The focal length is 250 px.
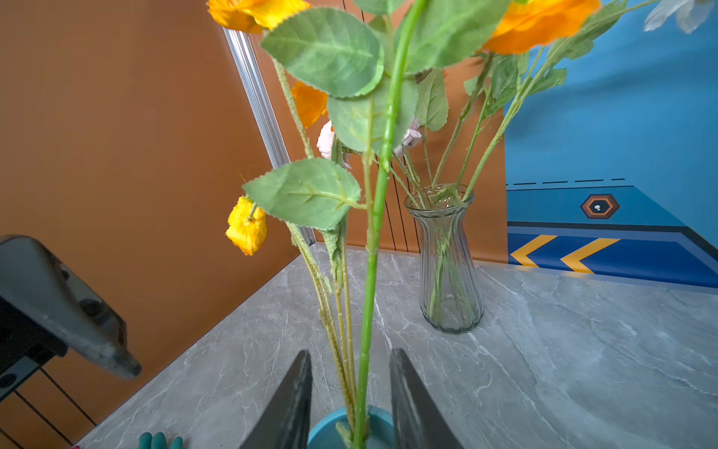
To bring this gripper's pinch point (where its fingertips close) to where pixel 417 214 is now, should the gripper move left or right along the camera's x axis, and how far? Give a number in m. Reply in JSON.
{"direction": "right", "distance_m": 0.100}

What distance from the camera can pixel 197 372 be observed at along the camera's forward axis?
0.494 meters

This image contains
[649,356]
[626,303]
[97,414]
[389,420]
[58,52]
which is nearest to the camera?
[389,420]

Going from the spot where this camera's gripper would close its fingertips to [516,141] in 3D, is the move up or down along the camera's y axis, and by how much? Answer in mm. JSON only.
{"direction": "up", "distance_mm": 178}

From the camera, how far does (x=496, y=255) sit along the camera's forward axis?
0.565 m

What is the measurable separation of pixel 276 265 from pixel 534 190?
719mm

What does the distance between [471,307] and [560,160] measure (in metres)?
0.283

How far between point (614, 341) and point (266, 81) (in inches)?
34.98

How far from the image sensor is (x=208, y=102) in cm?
65.4

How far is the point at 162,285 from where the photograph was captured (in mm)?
587

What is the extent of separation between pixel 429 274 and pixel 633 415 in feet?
0.819

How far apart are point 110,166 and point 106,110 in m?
0.104

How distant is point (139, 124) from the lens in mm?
546

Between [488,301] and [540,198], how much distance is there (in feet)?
0.673

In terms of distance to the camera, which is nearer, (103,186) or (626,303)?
(626,303)

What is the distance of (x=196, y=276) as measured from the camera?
0.644 m

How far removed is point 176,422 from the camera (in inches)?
16.29

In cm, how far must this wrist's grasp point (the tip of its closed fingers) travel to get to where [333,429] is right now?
7.8

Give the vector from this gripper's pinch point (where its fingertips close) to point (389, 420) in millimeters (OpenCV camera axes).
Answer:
(22, 51, 39)

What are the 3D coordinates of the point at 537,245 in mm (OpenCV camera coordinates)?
(379, 54, 509)

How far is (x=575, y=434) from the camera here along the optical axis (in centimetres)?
27.2

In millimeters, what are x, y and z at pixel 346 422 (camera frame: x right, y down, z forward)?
(-2, 107, 140)

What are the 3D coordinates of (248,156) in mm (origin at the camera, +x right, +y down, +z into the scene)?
(-301, -167, 745)

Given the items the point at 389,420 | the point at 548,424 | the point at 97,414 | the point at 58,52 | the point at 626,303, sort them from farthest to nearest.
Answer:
the point at 97,414 → the point at 58,52 → the point at 626,303 → the point at 548,424 → the point at 389,420

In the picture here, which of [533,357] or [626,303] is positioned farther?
[626,303]

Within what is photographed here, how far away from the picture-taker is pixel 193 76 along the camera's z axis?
0.625m

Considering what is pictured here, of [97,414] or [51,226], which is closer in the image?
[51,226]
